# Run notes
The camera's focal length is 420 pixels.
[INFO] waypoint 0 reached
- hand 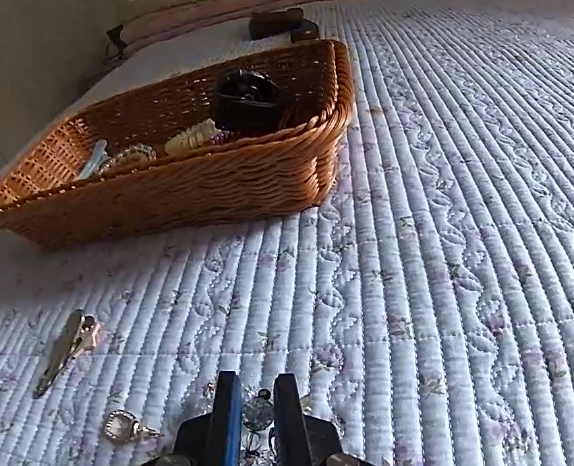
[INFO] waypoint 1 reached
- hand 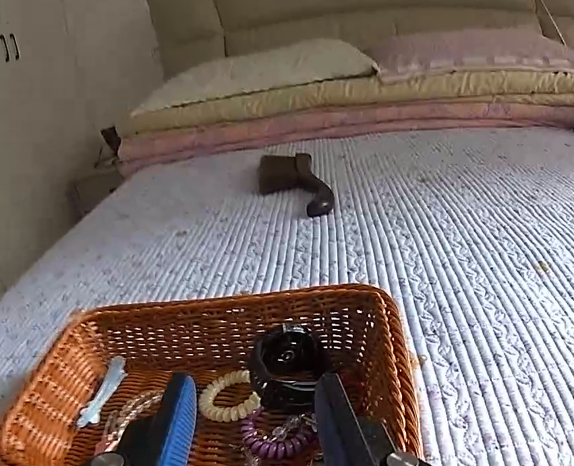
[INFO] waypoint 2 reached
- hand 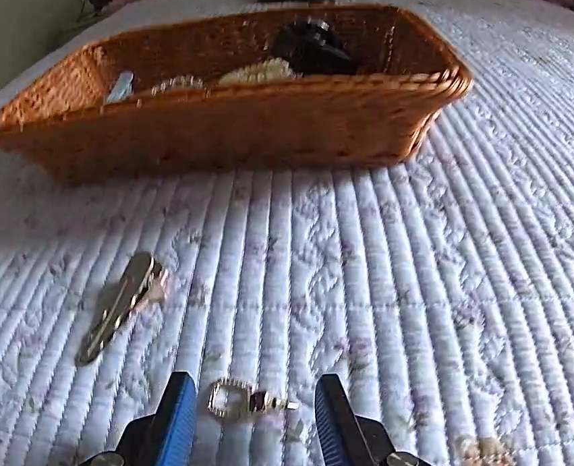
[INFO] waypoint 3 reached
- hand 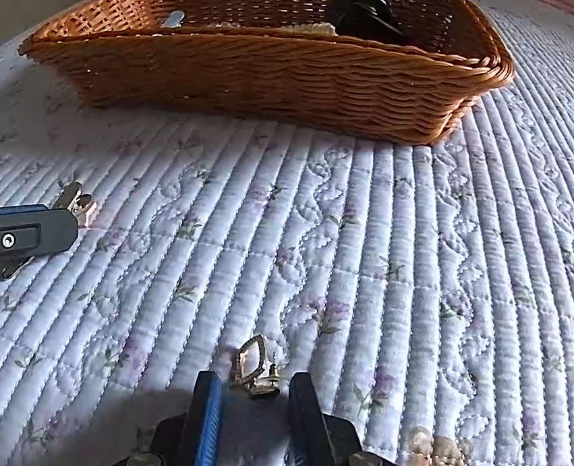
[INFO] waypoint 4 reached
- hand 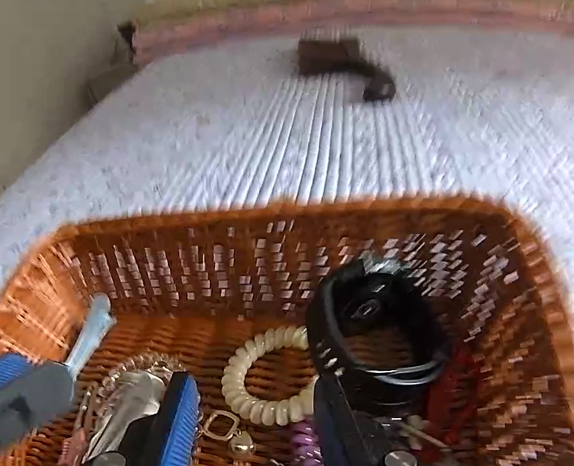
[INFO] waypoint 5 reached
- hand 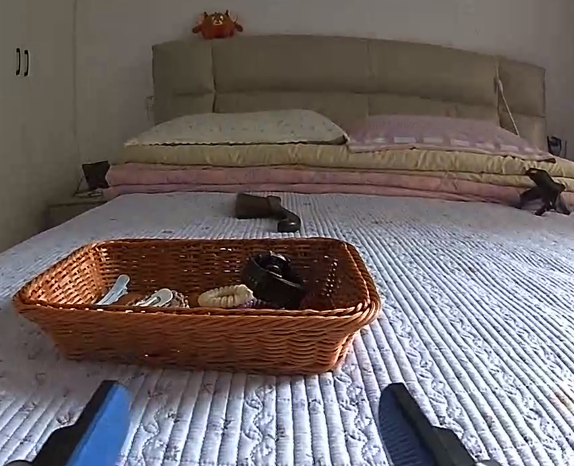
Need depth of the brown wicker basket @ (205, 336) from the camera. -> I'd say 278 millimetres.
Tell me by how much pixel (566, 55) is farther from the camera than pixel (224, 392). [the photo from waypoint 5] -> Pixel (566, 55) is 1470 millimetres farther back.
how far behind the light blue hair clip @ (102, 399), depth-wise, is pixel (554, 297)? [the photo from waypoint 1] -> Something like 56 millimetres.
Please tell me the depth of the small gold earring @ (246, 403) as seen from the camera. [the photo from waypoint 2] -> Roughly 136 millimetres.
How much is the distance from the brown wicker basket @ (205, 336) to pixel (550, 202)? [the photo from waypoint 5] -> About 1232 millimetres apart.
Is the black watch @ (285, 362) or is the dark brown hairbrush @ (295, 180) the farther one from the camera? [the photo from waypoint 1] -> The dark brown hairbrush is further.
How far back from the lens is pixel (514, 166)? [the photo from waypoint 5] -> Around 1220 millimetres.
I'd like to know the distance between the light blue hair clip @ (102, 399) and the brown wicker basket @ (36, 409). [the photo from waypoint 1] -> ~62 millimetres
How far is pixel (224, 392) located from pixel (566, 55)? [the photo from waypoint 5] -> roughly 2439 millimetres
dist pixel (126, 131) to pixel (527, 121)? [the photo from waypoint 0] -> Looks like 362 millimetres.
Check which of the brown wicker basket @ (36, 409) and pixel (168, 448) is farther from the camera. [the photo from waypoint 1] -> The brown wicker basket @ (36, 409) is deeper.
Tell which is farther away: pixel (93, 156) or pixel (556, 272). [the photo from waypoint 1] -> My answer is pixel (93, 156).
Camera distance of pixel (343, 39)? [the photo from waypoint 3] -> Its depth is about 167 millimetres.
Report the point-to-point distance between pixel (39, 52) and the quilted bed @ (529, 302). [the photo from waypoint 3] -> It comes to 282 millimetres.
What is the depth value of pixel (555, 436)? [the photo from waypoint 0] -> It's 115 millimetres away.
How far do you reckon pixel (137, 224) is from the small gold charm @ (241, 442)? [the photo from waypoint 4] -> ~135 millimetres
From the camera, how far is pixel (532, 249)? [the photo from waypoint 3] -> Around 170 millimetres.
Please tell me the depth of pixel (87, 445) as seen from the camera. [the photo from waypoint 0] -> It's 158 millimetres away.
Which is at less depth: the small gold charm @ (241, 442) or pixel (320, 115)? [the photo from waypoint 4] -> I'd say the small gold charm @ (241, 442).
